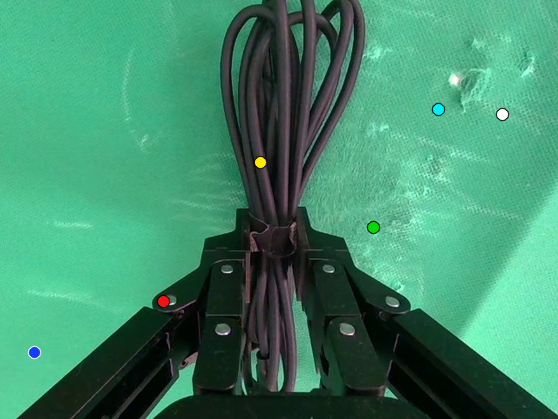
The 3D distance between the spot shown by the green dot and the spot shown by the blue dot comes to 19 centimetres.
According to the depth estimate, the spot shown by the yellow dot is 14 centimetres from the camera.
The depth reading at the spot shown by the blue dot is 20 centimetres.
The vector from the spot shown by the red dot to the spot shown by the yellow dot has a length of 6 centimetres.
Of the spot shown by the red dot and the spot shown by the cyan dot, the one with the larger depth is the spot shown by the cyan dot.
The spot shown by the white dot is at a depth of 16 centimetres.
